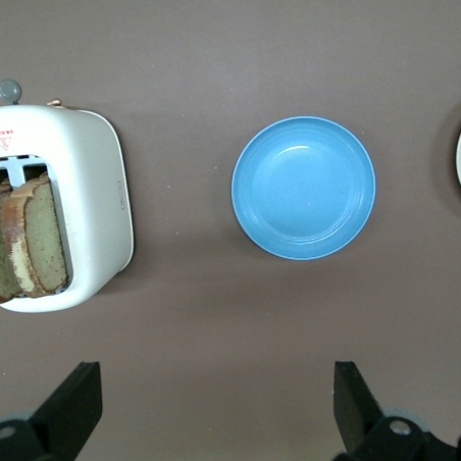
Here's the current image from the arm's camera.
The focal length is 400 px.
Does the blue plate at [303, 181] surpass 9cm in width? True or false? true
